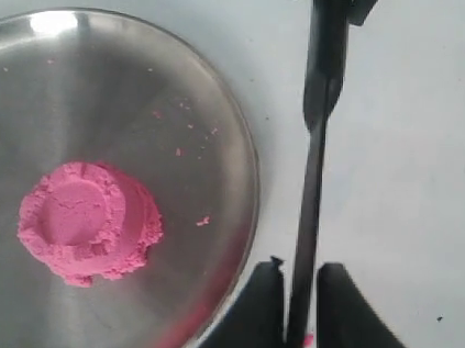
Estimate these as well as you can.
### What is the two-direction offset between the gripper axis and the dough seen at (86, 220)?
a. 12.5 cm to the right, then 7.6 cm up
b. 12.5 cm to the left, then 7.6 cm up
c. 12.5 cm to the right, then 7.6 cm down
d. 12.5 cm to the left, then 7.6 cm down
d

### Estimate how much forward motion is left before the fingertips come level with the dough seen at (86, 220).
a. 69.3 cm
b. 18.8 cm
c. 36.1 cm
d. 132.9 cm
b

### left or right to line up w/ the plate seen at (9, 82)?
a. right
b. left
b

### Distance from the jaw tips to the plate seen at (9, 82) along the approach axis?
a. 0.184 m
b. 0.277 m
b

